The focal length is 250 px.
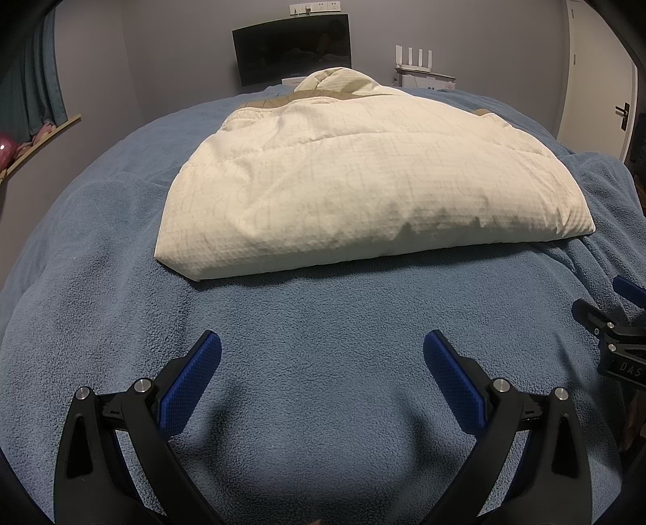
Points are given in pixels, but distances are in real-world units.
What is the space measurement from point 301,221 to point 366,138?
11.4cm

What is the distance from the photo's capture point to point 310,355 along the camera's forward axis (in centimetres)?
16.7

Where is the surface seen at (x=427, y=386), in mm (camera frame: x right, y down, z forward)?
(71, 82, 144)

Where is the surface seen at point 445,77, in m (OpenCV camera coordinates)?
(0.784, -1.214, 1.100)

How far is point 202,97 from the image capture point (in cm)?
132.9

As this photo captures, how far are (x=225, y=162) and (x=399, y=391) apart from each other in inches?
10.85

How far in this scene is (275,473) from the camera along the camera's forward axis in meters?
0.112

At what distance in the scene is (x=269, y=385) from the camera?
15.4cm

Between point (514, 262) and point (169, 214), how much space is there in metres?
0.361

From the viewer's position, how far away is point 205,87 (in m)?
1.282

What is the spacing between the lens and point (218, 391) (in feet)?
0.491

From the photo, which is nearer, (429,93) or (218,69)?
(429,93)

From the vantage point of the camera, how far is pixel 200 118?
60.4 cm

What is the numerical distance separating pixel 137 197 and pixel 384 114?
13.76 inches

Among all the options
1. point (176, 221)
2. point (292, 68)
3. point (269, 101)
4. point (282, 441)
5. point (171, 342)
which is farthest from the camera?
point (292, 68)

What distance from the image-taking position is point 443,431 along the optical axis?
12.1cm

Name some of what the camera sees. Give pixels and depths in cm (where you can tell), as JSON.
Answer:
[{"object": "dark monitor", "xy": [292, 48]}, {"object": "puffy jacket", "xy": [363, 194], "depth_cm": 20.2}, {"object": "hood", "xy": [334, 78], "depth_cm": 34.5}, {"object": "blue fleece blanket", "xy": [314, 322], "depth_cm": 18.4}]

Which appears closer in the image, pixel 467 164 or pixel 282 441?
pixel 282 441
